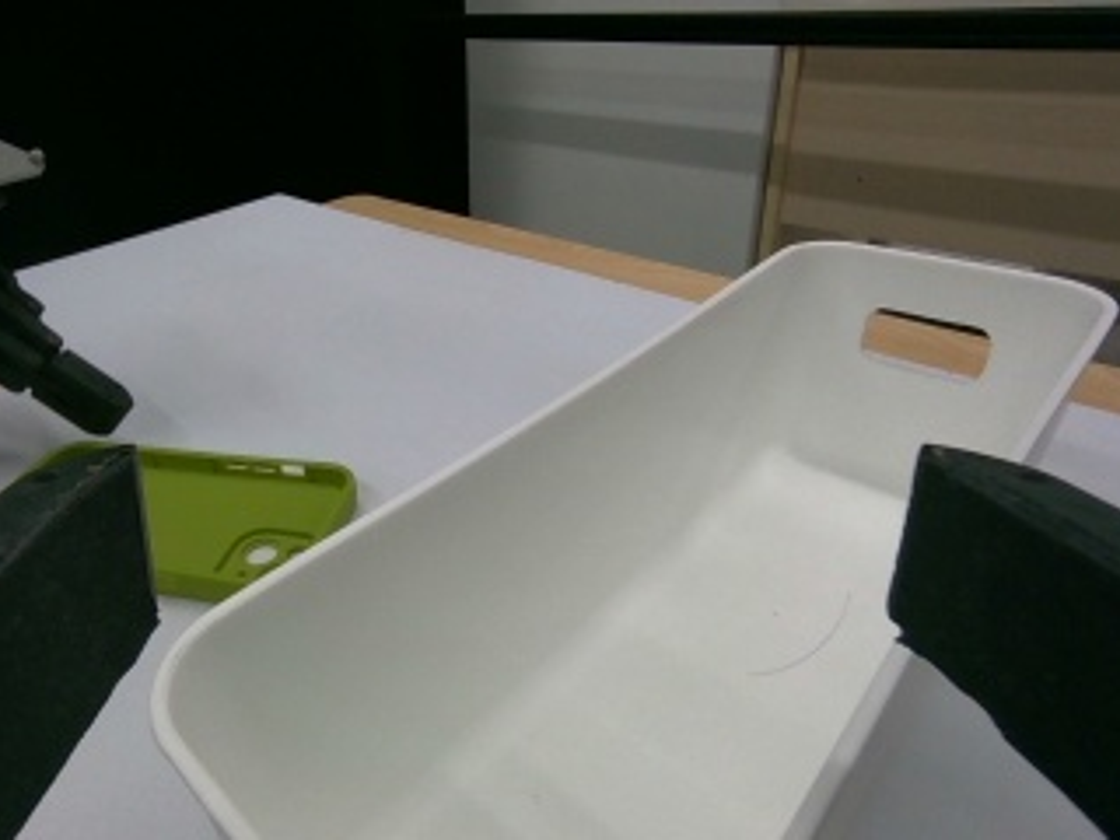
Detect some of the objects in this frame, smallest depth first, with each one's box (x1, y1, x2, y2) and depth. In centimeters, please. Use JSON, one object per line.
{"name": "white plastic bin", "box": [154, 245, 1113, 840], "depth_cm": 25.8}
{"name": "green phone case", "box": [136, 448, 357, 602], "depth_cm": 31.2}

